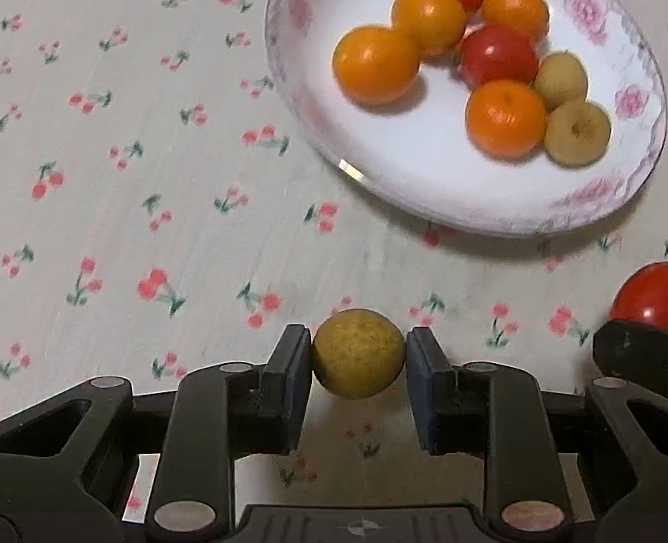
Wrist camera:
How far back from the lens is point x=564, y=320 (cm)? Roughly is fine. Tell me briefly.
Looking through the camera, point x=564, y=320 is about 23 cm away.
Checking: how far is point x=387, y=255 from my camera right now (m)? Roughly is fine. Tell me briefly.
From the lens, point x=387, y=255 is about 0.23 m away.
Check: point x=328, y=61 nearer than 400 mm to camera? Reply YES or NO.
YES.
